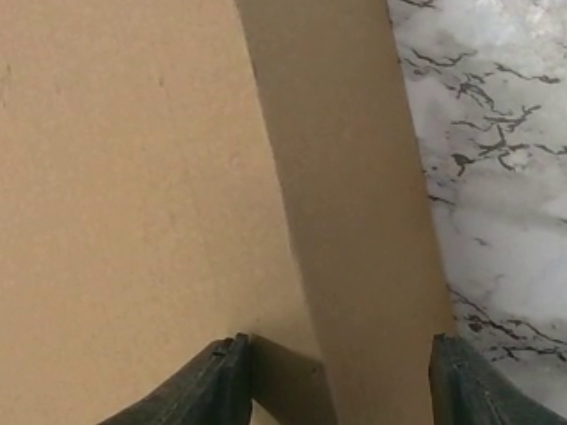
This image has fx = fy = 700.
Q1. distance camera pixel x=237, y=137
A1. 0.135m

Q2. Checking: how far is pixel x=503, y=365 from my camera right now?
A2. 0.178m

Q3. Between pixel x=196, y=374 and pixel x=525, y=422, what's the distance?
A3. 0.056m

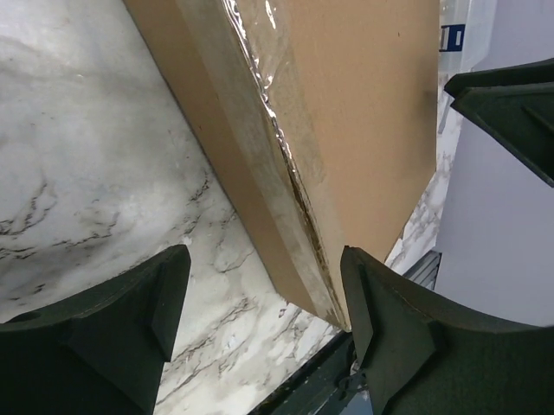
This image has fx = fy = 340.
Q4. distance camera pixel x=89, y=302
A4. 0.083m

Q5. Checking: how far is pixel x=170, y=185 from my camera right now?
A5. 0.172m

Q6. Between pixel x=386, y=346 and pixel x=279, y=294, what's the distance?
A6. 0.187m

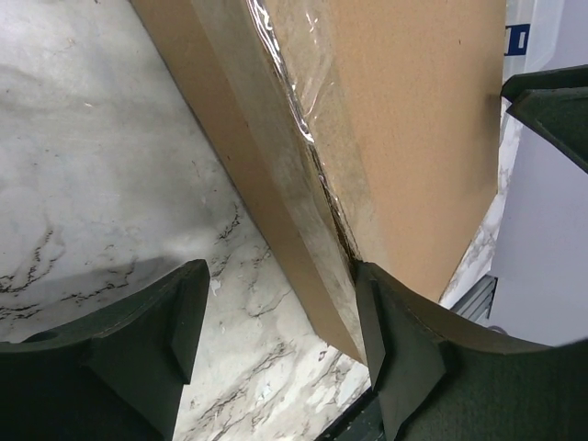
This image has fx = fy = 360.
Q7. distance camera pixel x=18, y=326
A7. 0.117m

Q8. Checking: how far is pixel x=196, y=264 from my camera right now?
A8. 0.137m

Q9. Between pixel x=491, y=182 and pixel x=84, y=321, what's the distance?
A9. 0.283m

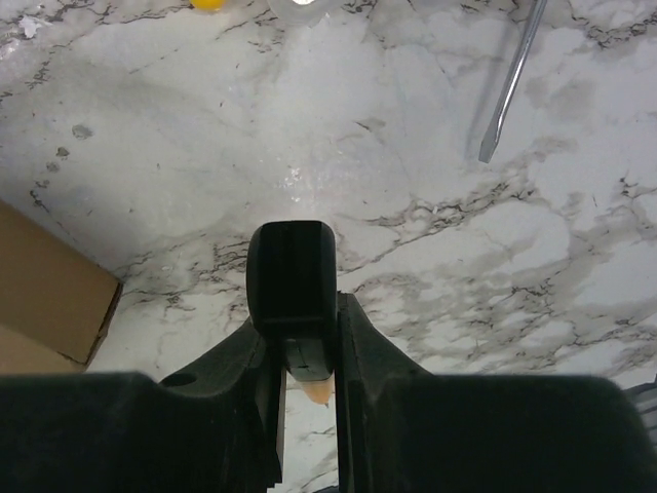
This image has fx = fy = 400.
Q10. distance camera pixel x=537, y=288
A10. 0.266m

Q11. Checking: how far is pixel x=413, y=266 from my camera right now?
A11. 0.232m

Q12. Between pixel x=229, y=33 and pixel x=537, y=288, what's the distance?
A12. 0.235m

